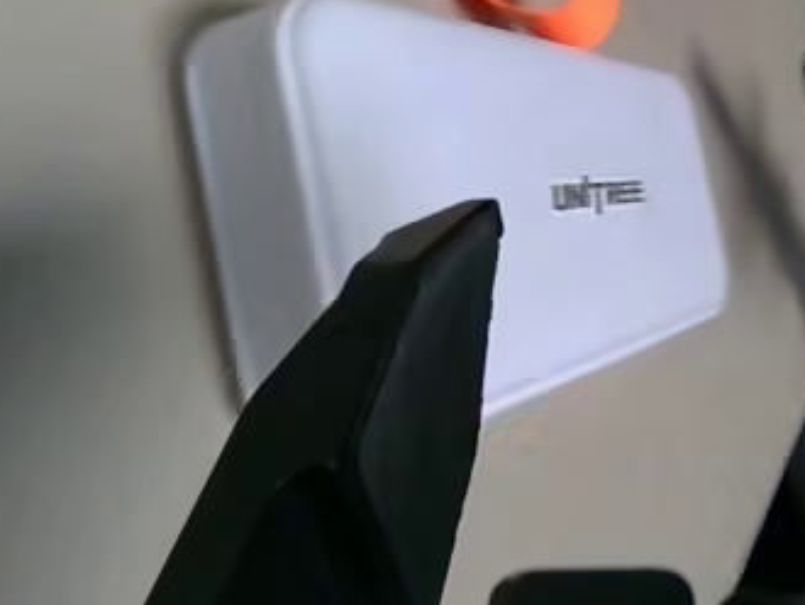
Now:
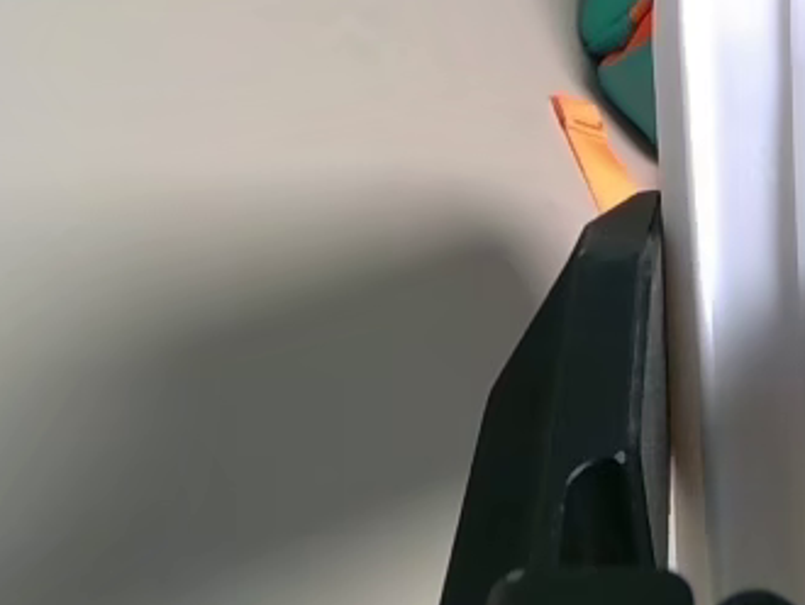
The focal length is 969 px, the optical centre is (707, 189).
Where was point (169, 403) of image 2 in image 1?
out of view
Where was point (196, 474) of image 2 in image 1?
out of view
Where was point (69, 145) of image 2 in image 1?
out of view
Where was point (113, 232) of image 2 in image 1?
out of view
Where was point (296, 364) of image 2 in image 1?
out of view
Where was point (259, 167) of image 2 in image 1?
out of view
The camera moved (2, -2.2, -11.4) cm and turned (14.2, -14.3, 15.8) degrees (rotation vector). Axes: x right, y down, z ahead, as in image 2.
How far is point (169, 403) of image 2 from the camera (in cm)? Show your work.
Match in image 1: out of view, so can't triangulate
Estimated depth ≈ 22.4 cm
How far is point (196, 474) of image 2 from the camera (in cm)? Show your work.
Match in image 1: out of view, so can't triangulate
Estimated depth ≈ 21.9 cm
